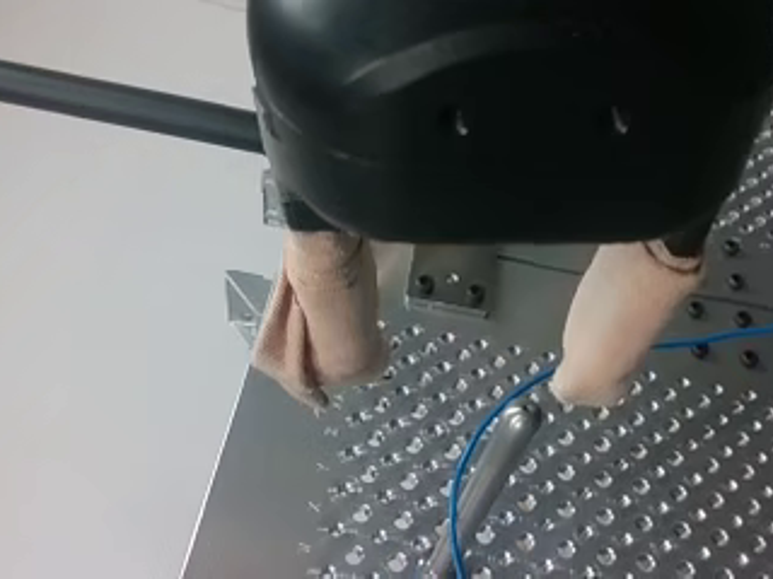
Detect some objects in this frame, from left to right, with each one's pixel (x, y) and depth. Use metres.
metal bracket: [440, 278]; 0.439 m
silver metal rod: [513, 430]; 0.218 m

